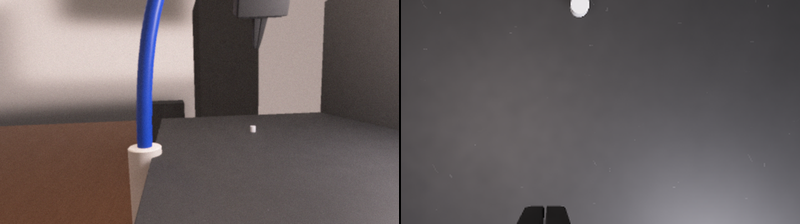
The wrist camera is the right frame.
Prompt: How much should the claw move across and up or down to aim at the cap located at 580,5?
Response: 21 mm to the right and 6 mm up

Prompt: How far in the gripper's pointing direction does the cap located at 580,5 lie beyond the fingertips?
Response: approx. 295 mm

